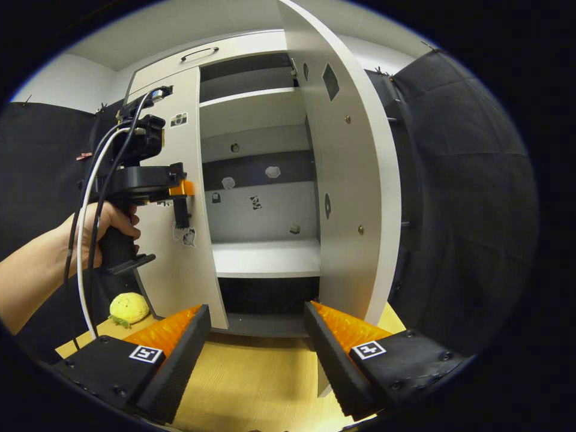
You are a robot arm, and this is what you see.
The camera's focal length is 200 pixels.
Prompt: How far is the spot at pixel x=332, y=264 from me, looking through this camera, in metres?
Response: 0.278 metres from the camera.

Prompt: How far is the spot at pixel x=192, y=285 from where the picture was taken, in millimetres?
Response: Close to 415 millimetres.

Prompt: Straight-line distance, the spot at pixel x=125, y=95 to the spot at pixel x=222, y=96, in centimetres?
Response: About 37.1 centimetres, straight-line.

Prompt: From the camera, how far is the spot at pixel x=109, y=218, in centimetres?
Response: About 13.8 centimetres from the camera.

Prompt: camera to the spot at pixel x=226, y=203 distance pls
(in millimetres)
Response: Estimated at 670 millimetres.

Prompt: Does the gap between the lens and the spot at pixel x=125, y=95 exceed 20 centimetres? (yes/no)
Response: Yes

